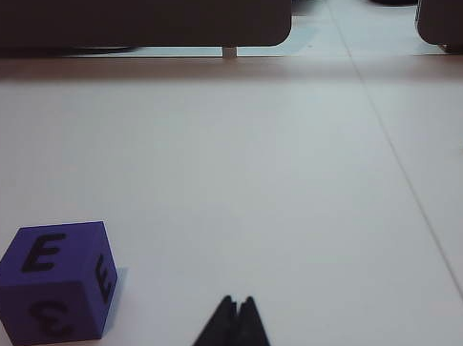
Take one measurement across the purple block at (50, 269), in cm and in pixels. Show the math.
Physical size ≈ 6.9 cm
Edges: (46, 226), (57, 341)
Apparent size = √((57 - 46)² + (341 - 226)²) = 116 px
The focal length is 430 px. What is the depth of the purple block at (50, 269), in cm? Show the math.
Distance = focal length · physical size / apparent size = 430 · 6.9 / 116 = 25.6 cm
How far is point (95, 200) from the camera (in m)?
0.387
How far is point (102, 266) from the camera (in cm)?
27.8
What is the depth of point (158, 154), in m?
0.458
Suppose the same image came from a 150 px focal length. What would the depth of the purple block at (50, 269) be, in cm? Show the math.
Distance = focal length · physical size / apparent size = 150 · 6.9 / 116 = 8.9 cm
